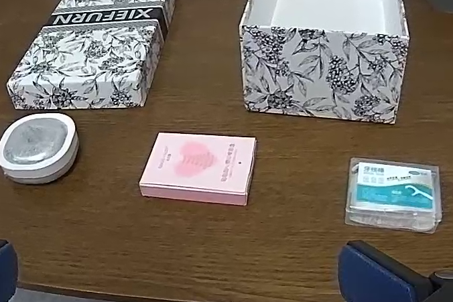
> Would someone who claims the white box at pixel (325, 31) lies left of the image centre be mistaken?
Yes
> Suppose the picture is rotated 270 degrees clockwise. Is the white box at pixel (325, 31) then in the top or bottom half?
Top
